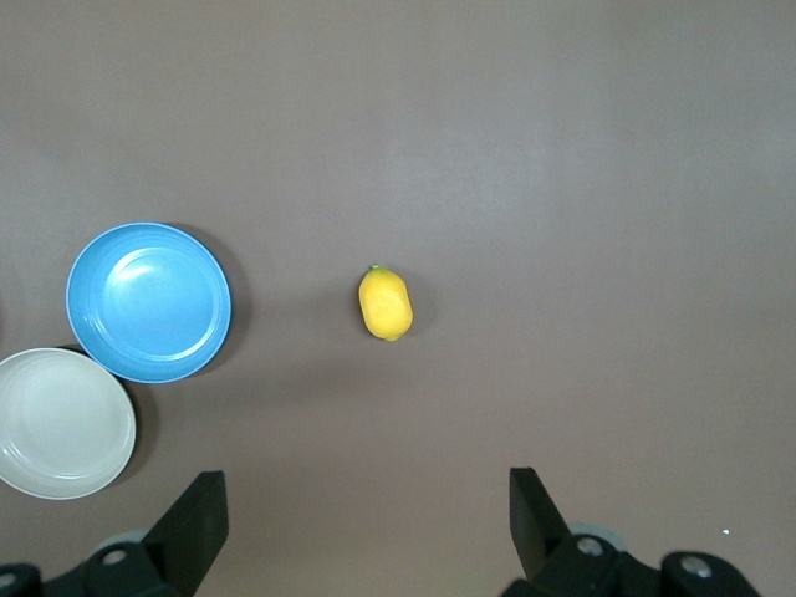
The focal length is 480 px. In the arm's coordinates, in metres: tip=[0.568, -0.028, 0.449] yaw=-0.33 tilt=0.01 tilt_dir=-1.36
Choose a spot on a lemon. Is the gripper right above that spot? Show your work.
Lemon: pixel (386, 305)
Where the gripper would land: (386, 309)
Gap right in the image ≈ -0.001 m
Gap up in the image ≈ 0.005 m
Image right, in the arm's axes = (cos(yaw), sin(yaw)) = (cos(-0.33), sin(-0.33)) = (0.946, -0.324)
Image up, in the arm's axes = (-sin(yaw), cos(yaw)) = (0.324, 0.946)
Move = gap right · image right + gap up · image up = -0.001 · (0.946, -0.324) + 0.005 · (0.324, 0.946) = (0.001, 0.005) m
New position = tip + move = (0.568, -0.028) + (0.001, 0.005) = (0.569, -0.023) m
Length of the move = √(0.001² + 0.005²) = 0.005 m
Lined up (within 0.02 m)? 0.005 < 0.02, so yes
